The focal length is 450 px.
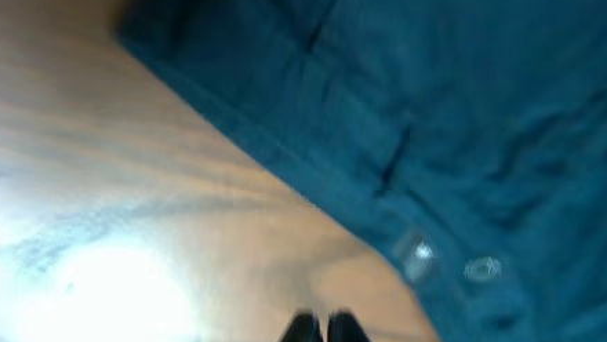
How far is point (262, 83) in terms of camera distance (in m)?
0.198

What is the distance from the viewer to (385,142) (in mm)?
228

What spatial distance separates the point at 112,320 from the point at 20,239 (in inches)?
1.96

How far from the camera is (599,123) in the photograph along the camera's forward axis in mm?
278

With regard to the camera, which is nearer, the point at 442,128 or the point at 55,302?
the point at 55,302

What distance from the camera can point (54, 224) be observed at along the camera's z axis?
175 mm

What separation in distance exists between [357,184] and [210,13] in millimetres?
106

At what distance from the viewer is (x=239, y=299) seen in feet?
0.704

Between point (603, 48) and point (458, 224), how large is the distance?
0.143 m

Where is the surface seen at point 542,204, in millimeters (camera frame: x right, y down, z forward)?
(154, 22, 280)

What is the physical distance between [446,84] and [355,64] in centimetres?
5.6

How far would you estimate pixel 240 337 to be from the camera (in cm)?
21.9

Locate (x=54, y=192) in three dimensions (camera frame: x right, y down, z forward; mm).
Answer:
(-94, 8, 173)

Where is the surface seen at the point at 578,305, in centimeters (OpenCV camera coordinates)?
(20.0, 9.8, 31.2)

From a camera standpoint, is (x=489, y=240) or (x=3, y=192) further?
(x=489, y=240)

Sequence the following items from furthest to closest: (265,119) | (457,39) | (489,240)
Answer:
(489,240), (457,39), (265,119)

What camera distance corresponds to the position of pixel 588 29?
26.1cm

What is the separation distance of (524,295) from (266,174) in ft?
0.680

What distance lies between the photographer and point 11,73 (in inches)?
6.31

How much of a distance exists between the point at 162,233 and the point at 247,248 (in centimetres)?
4.0

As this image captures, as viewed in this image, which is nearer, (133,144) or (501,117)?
(133,144)

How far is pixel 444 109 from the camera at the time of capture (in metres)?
0.238

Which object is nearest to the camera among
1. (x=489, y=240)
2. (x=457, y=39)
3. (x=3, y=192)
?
(x=3, y=192)
